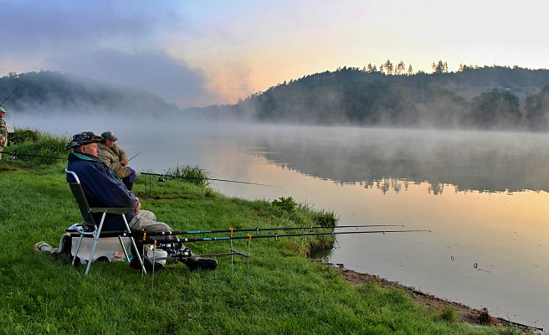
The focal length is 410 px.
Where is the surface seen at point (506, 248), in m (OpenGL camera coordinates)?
(5.65, -1.96, -10.05)

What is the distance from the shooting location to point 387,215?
13.5 m

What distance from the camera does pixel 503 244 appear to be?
10359 millimetres

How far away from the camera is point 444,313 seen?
516 centimetres

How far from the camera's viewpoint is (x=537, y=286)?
304 inches

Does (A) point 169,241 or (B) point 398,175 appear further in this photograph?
(B) point 398,175

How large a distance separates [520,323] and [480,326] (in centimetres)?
145

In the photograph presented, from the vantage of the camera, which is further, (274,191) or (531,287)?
(274,191)

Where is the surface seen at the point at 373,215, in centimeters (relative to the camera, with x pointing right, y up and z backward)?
(323, -157, -1347)

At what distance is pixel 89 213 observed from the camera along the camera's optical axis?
4434 millimetres

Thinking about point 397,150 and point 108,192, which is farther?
point 397,150

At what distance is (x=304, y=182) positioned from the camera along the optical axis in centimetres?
2031

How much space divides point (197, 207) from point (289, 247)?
99.5 inches

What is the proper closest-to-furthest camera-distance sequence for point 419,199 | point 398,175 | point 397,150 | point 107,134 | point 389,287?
point 389,287
point 107,134
point 419,199
point 398,175
point 397,150

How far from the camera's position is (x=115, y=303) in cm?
392

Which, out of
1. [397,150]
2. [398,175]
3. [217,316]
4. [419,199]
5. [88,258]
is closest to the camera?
[217,316]

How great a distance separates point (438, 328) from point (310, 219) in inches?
274

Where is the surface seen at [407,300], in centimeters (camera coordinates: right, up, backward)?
(171, -170, -531)

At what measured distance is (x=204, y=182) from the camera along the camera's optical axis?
14773 millimetres

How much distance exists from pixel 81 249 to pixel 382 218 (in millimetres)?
10113

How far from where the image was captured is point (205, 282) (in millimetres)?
4664

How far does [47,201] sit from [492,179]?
73.0ft

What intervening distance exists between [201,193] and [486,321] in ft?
24.9
